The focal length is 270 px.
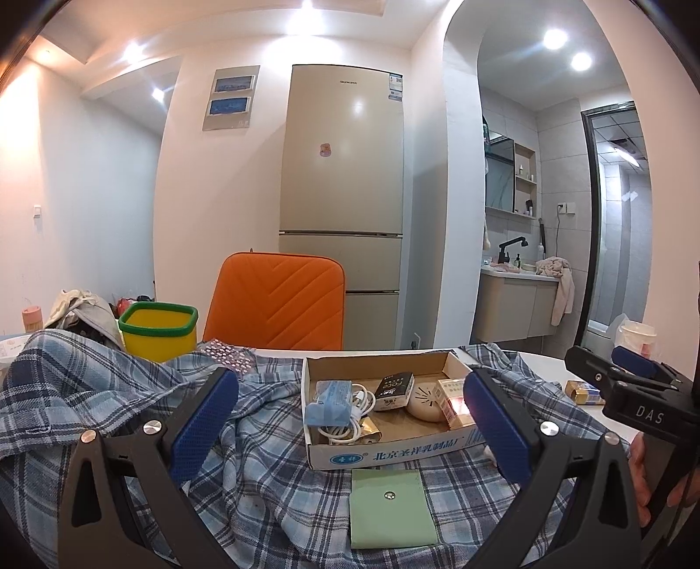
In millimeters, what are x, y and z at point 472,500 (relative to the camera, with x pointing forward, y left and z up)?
(176, -118, -198)

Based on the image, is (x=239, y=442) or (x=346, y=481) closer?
(x=346, y=481)

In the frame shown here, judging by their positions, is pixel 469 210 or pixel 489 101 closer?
pixel 469 210

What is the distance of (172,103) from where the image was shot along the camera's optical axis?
1201mm

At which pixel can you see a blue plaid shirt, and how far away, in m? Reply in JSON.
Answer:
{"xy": [131, 394], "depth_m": 0.153}

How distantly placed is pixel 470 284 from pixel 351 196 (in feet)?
2.49

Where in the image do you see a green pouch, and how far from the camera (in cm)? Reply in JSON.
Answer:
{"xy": [390, 508], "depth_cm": 17.6}

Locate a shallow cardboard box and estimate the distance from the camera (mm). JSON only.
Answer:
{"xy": [385, 447], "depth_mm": 226}

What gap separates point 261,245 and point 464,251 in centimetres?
113.6

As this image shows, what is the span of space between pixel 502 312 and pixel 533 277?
0.31 metres

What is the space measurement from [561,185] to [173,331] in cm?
245.3

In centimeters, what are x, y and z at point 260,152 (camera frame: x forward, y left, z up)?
(140.3, 52.5, 83.8)

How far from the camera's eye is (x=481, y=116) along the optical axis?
3.687 feet

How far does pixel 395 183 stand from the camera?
1.08 metres

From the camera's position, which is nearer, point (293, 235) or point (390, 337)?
point (293, 235)

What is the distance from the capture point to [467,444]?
250 mm

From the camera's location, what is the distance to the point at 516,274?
4.381 ft

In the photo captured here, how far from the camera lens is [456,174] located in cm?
118.2

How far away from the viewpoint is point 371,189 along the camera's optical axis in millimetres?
1067

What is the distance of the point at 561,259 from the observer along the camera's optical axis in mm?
1423

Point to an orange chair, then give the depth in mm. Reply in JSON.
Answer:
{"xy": [280, 298], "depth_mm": 589}
